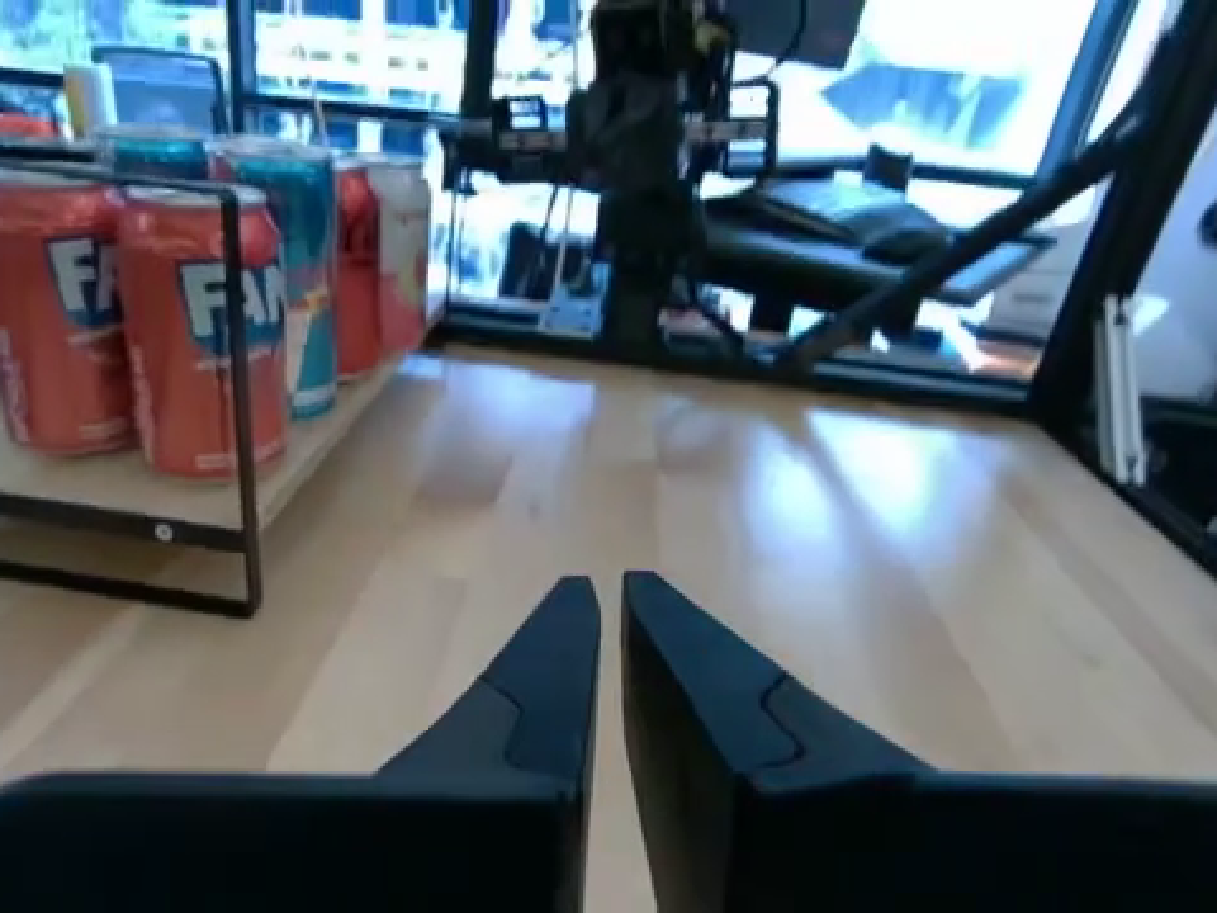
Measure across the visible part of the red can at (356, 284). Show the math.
Real size ≈ 12.1 cm
Edge pixels: (354, 158), (358, 376)
Size in pixels = √((358 − 354)² + (376 − 158)²) = 218 px
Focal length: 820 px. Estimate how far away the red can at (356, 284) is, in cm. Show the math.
Distance from the camera = focal length × real size ÷ size in pixels = 820 × 12.1 ÷ 218 = 45.5 cm
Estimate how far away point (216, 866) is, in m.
0.036
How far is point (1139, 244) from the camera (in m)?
0.614
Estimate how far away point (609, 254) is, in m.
0.688
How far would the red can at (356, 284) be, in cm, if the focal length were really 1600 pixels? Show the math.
Distance from the camera = focal length × real size ÷ size in pixels = 1600 × 12.1 ÷ 218 = 88.8 cm
